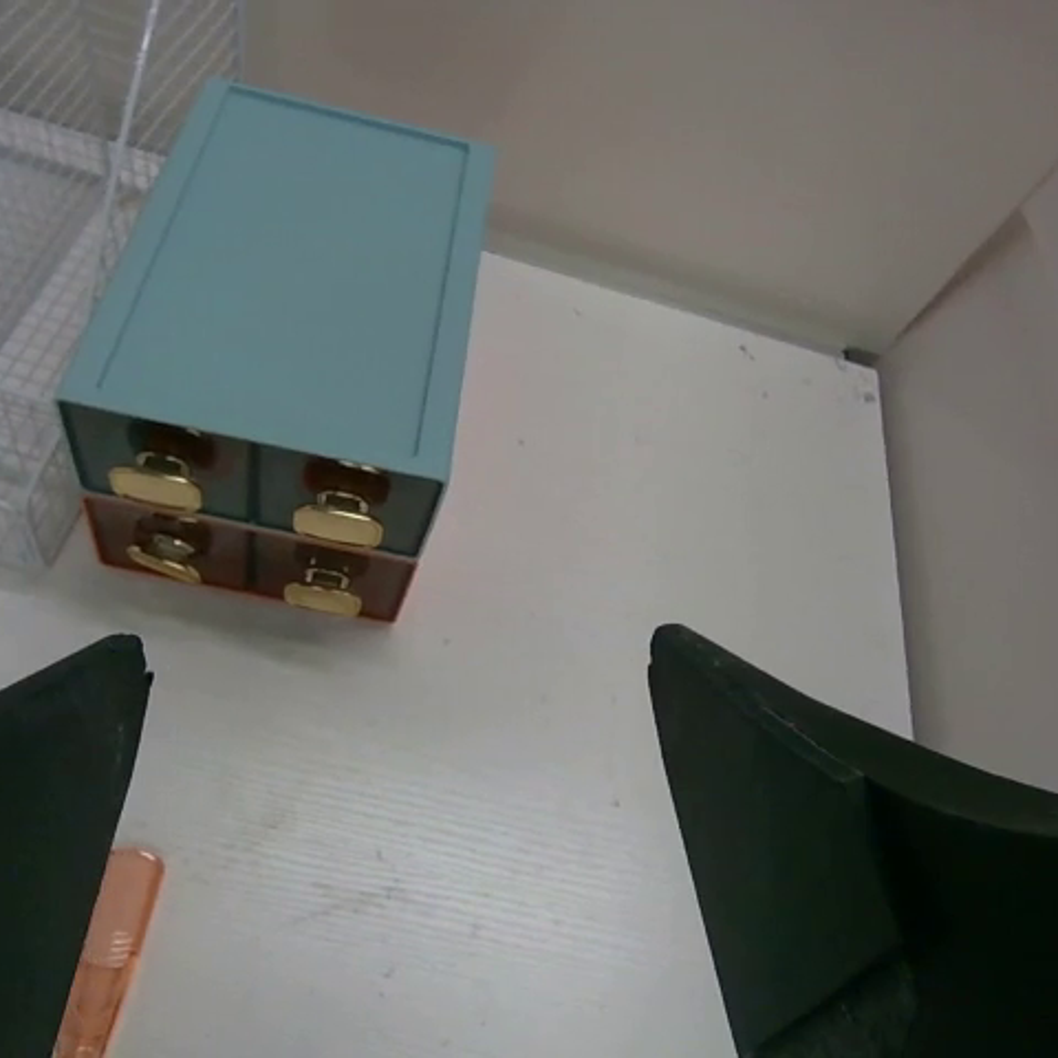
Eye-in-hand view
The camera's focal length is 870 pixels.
Prompt: Suppose the arm on whichever side of the frame is closer handles the gold handle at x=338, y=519. Is that the left-side arm?
Response: yes

Prompt: Which way, left or right, should the robot turn its wrist to bring the gold handle to the middle of the picture?
Response: left

